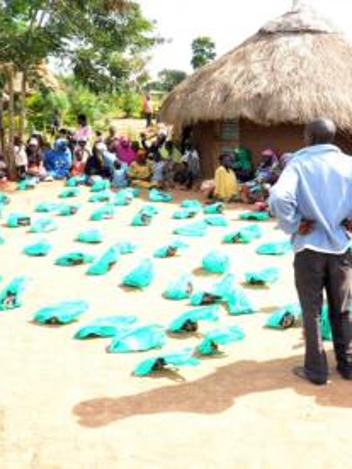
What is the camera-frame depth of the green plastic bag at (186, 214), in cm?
941.8
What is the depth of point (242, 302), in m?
5.371
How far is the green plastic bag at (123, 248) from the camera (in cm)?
728.5
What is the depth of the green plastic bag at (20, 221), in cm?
867.2
